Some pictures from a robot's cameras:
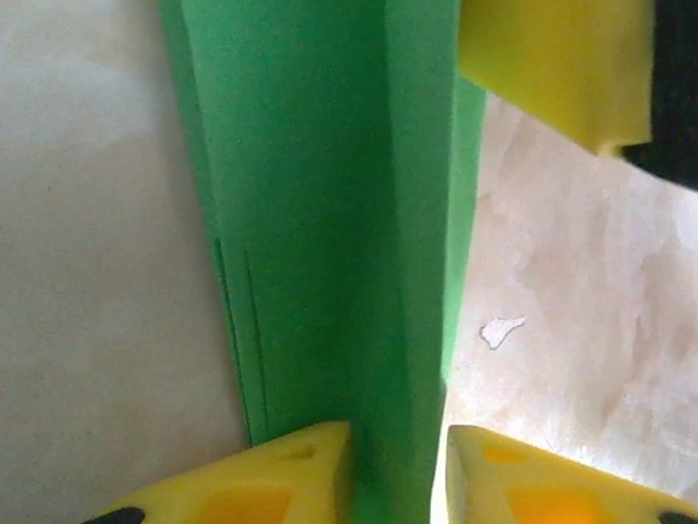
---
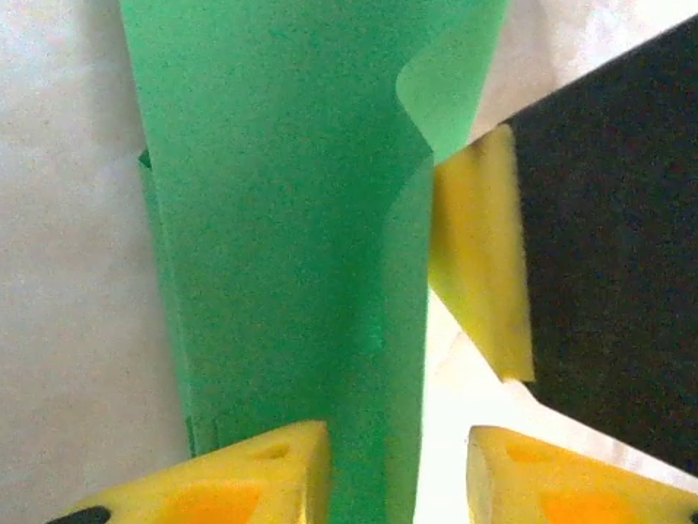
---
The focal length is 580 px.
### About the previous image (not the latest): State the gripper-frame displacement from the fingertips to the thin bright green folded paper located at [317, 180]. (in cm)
Left by 1.2 centimetres, up by 4.3 centimetres, forward by 1.0 centimetres.

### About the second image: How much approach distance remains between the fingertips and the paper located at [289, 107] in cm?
3.3 centimetres.

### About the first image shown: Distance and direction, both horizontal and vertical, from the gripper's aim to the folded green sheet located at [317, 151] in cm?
Left by 1.2 centimetres, up by 4.7 centimetres.

